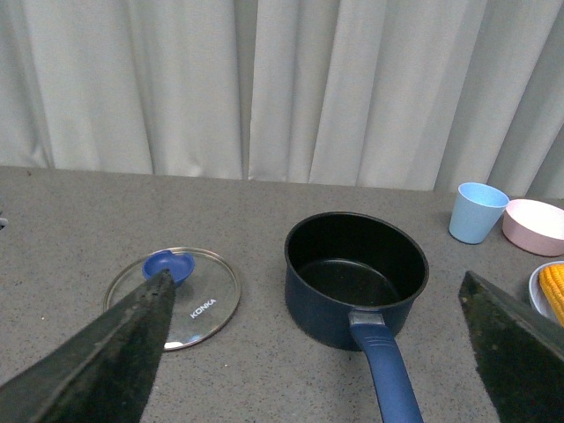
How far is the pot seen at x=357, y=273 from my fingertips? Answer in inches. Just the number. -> 16.6
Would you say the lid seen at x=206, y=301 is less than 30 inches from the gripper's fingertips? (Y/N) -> Y.
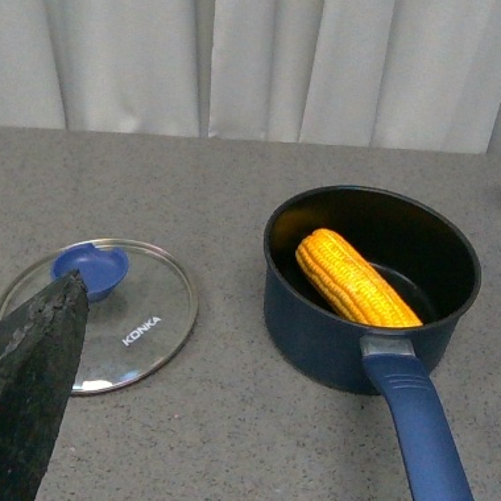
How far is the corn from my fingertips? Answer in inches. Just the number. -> 13.0
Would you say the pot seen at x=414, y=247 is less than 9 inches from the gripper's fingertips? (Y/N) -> N.
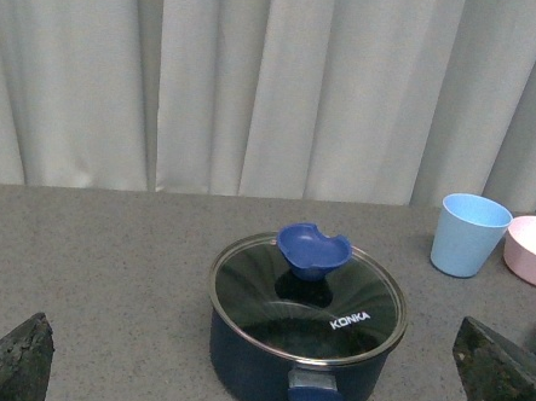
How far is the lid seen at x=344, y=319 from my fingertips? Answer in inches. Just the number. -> 12.7
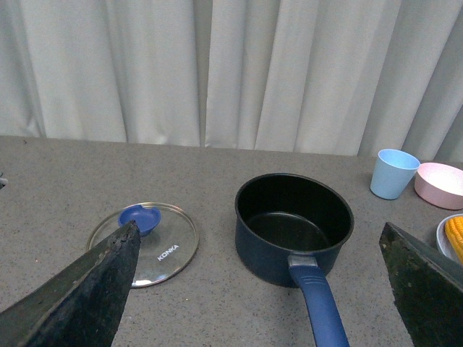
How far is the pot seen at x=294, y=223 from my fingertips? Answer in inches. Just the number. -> 16.6
